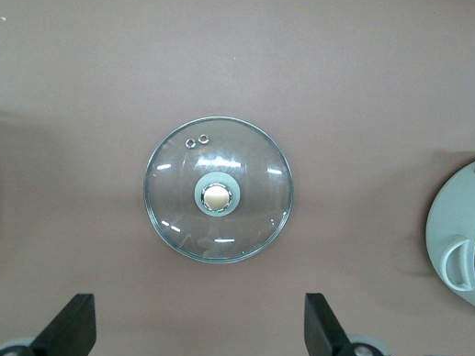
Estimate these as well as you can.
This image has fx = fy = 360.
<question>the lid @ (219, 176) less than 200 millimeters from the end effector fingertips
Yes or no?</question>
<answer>No</answer>
